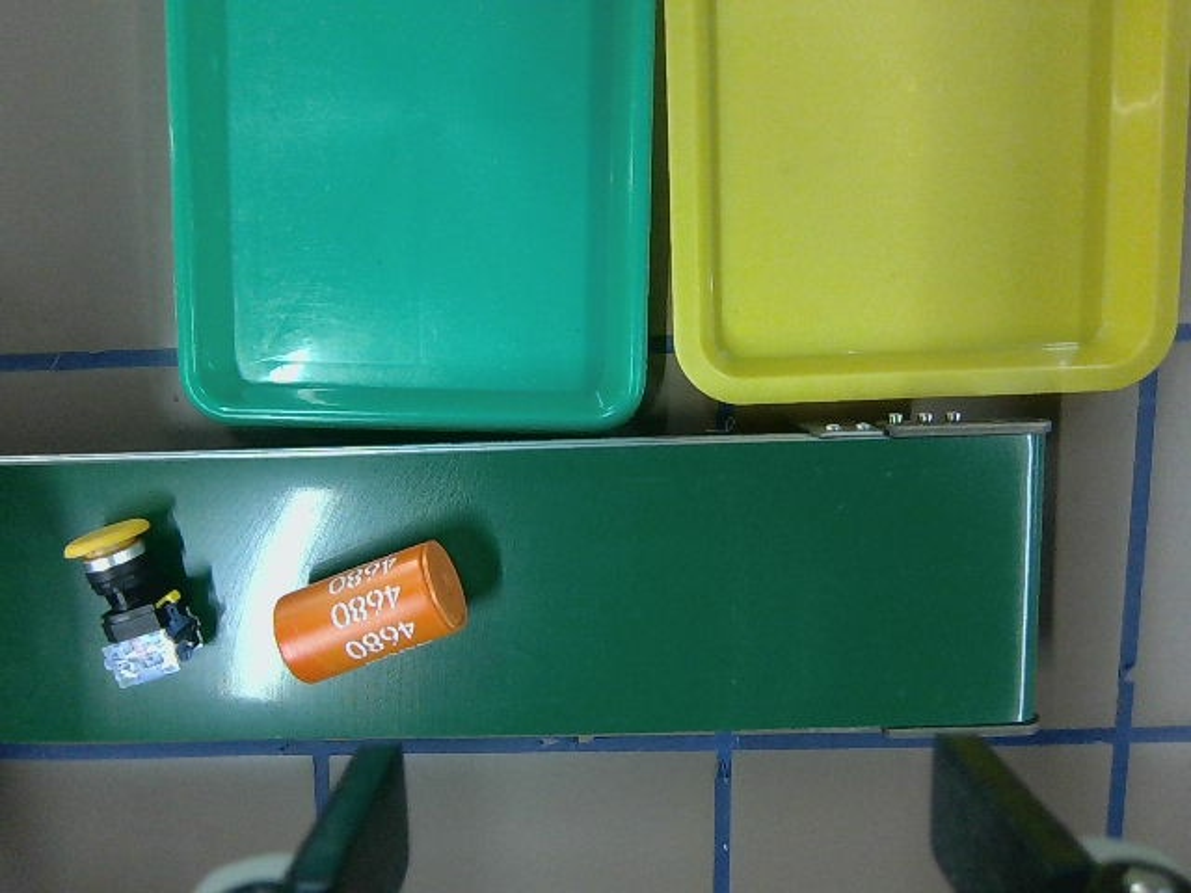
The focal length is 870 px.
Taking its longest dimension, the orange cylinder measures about 90 millimeters.
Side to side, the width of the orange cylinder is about 46 millimeters.
